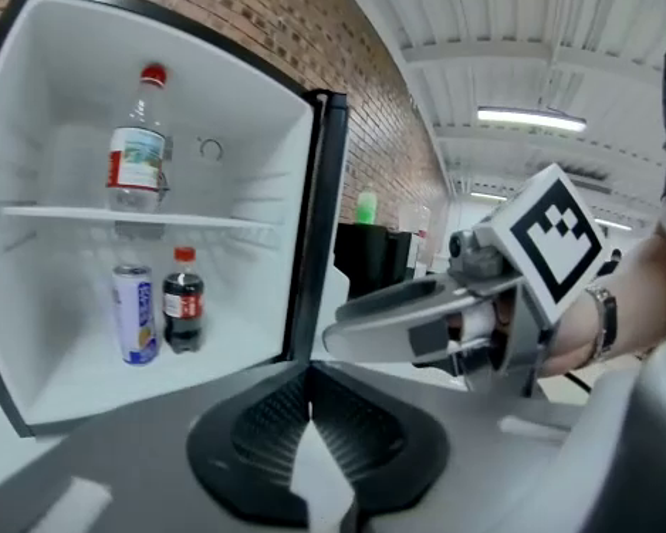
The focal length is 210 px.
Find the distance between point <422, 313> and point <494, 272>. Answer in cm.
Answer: Just about 5.3 cm.
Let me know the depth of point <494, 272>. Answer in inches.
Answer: The camera is 4.6 in from point <494, 272>.
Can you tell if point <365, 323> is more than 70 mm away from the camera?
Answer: Yes
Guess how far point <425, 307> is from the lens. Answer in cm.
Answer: 12.2 cm or so.
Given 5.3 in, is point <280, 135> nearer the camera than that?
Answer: No
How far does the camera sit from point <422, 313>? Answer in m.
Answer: That's 0.118 m.
